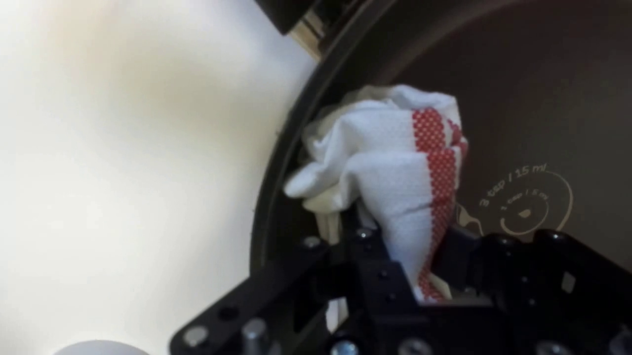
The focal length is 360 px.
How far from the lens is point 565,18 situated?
0.181 meters

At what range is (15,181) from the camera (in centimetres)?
18.8

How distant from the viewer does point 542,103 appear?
0.661 feet

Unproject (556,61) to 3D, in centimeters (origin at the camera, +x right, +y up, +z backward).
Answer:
(12.6, 6.2, -19.1)

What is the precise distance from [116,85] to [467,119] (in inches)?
7.11

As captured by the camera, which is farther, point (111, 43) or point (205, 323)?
point (111, 43)

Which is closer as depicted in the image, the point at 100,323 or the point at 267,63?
the point at 267,63

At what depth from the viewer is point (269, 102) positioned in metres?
0.183

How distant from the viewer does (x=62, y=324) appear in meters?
0.230

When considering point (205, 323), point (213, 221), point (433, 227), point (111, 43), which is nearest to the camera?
point (205, 323)

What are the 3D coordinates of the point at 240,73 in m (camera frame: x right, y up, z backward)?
(-0.037, 0.051, -0.176)

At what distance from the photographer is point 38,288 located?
217mm

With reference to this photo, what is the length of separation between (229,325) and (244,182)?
12.1cm

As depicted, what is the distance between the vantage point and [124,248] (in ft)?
0.691

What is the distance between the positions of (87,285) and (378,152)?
0.197 m

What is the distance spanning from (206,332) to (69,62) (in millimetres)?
151

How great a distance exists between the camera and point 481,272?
10.1cm
